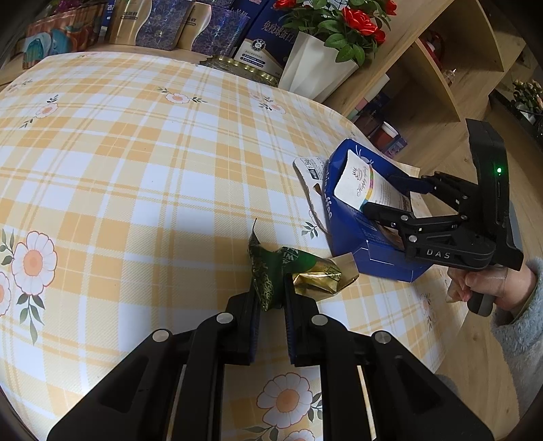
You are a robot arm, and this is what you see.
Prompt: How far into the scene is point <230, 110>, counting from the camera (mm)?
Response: 241 millimetres

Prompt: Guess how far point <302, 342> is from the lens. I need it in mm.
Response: 67 millimetres

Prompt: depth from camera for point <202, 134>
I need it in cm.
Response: 18.5 centimetres

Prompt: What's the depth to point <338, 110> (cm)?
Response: 48.0 centimetres

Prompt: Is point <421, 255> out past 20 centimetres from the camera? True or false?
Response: false

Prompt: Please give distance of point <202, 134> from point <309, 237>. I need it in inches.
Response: 5.5 inches

